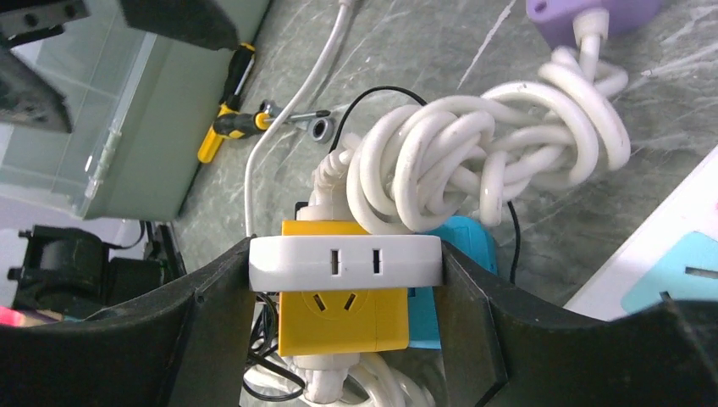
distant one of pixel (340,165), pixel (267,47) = Pixel (267,47).
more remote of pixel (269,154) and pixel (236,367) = Pixel (269,154).
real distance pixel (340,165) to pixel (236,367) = 3.7 in.
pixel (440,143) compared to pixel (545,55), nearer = Pixel (440,143).
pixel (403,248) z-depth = 4.5 in.
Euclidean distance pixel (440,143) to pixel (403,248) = 1.6 in.
